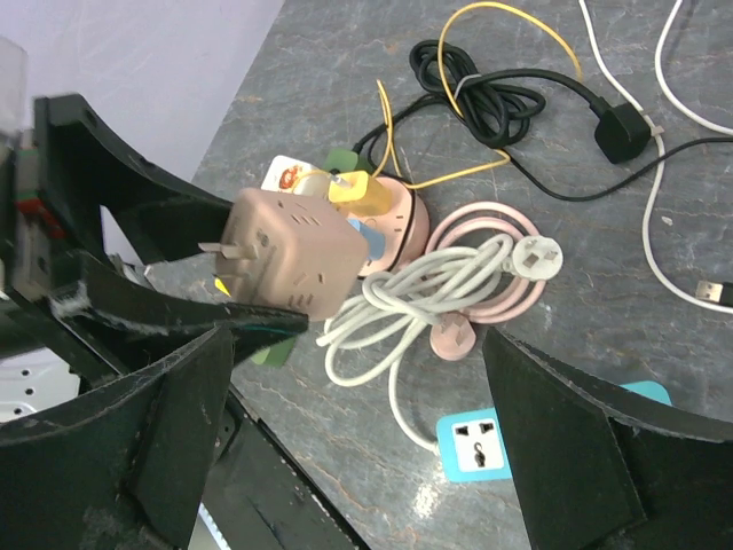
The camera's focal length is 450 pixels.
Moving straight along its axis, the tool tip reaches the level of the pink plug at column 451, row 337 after 11.8cm.
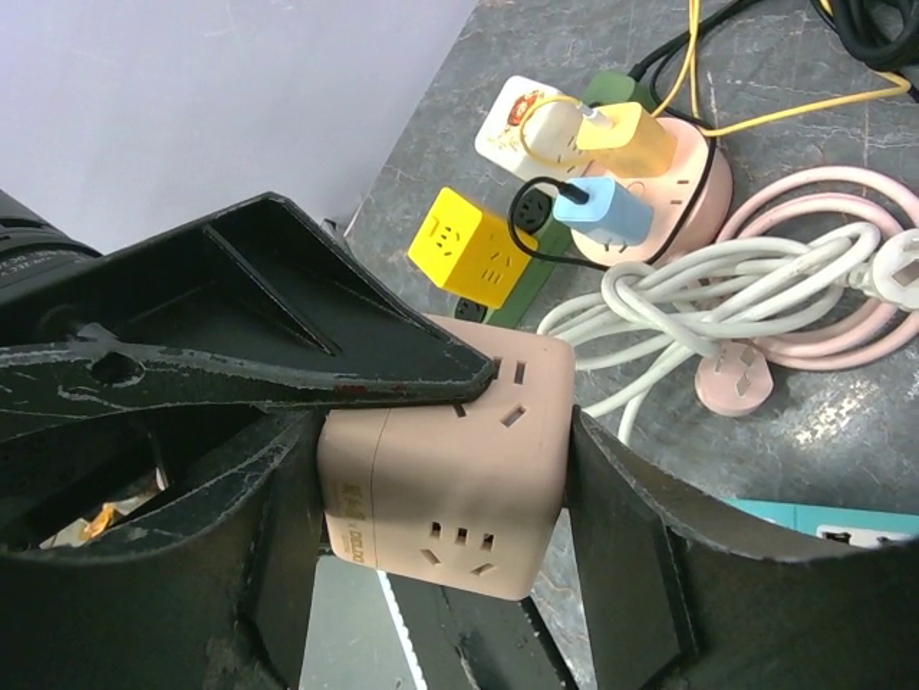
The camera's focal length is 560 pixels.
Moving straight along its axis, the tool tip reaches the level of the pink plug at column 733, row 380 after 9.1cm.
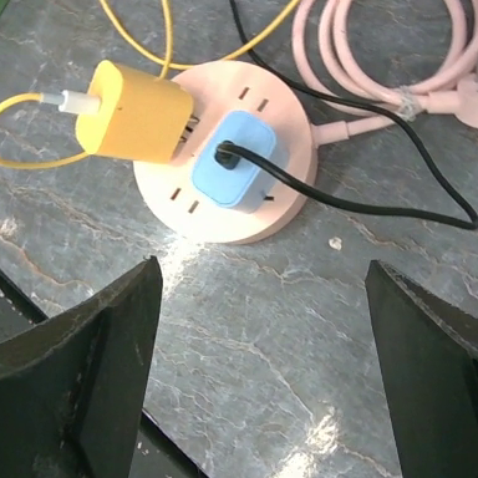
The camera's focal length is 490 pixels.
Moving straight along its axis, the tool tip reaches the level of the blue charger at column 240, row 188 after 6.3cm.
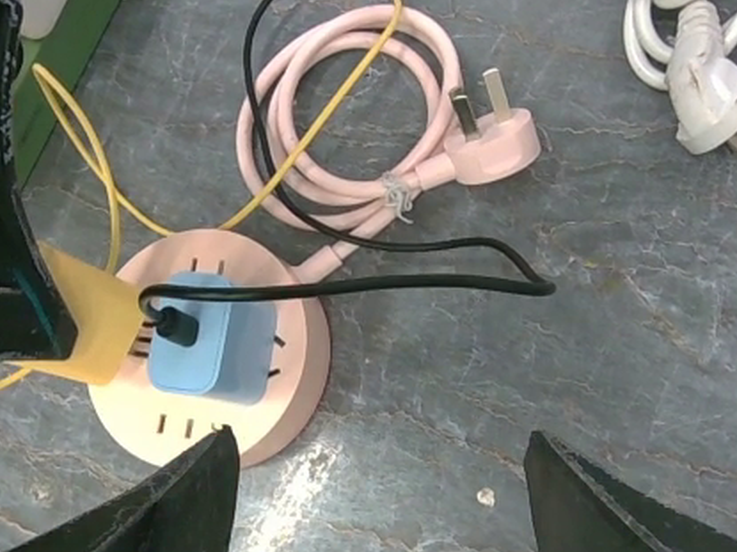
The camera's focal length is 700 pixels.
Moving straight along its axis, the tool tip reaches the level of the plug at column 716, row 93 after 14.9cm.
